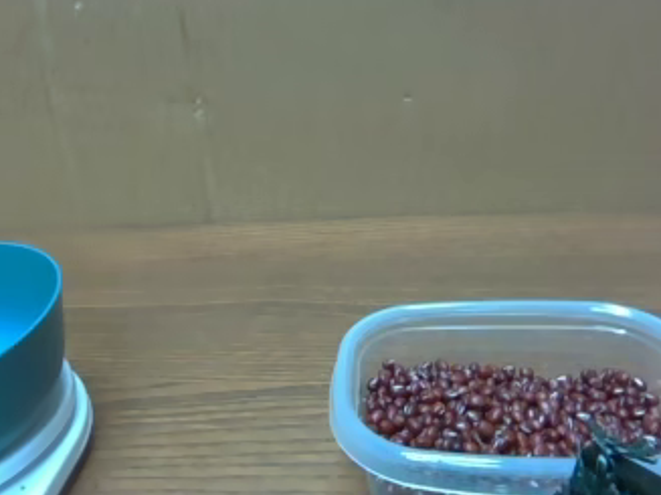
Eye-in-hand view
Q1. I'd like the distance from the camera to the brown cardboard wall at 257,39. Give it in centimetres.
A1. 57 cm

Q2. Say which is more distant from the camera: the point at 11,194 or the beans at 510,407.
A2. The point at 11,194

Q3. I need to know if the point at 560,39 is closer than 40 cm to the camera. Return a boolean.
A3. False

